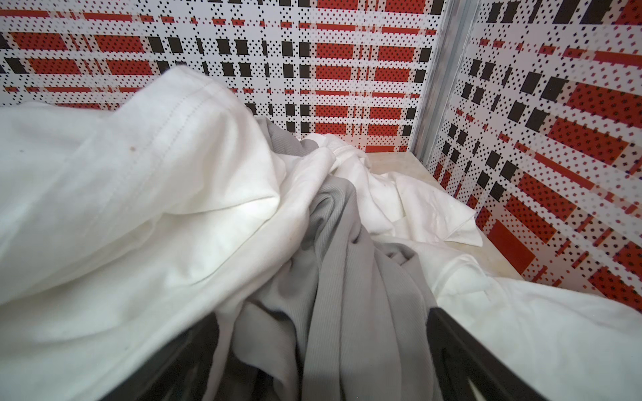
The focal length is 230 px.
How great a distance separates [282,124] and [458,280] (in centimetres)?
42.4

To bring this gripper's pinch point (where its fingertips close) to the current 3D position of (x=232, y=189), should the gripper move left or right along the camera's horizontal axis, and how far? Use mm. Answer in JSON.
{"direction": "left", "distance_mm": 47}

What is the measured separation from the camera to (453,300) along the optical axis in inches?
6.13

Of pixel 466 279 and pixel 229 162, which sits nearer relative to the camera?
pixel 229 162

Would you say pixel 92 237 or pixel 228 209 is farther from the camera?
pixel 228 209

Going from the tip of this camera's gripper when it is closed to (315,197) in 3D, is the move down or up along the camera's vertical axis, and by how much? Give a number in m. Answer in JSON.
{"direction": "up", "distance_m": 0.049}

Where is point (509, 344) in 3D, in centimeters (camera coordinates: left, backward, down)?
(-12.0, -14.6, 9.1)

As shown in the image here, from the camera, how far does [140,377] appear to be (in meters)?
0.063

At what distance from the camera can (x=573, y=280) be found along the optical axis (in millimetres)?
247

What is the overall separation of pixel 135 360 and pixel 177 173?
6.2cm

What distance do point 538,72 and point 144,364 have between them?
422 mm

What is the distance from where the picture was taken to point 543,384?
0.433ft

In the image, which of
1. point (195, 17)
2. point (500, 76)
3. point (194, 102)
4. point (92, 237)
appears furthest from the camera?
point (195, 17)

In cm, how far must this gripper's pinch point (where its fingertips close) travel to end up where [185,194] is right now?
8.0

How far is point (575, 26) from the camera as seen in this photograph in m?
0.237

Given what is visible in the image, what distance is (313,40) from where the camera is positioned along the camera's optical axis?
0.395m

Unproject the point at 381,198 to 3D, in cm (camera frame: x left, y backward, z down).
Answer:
(-5.9, -23.6, 0.3)

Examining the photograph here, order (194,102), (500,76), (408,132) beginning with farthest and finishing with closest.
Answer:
(408,132), (500,76), (194,102)

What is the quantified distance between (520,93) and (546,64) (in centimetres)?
3.7

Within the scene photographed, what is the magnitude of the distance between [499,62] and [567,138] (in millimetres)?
144

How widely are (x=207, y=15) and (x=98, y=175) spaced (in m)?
0.406

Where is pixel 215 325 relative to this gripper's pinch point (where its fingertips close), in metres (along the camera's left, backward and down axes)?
(0.041, 0.007, -0.003)

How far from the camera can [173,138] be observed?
0.309ft

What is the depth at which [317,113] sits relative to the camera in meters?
0.469

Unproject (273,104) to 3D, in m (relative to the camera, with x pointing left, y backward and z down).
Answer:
(0.104, -0.455, -0.173)

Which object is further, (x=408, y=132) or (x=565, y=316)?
(x=408, y=132)

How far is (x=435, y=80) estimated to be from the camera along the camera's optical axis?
1.400 feet
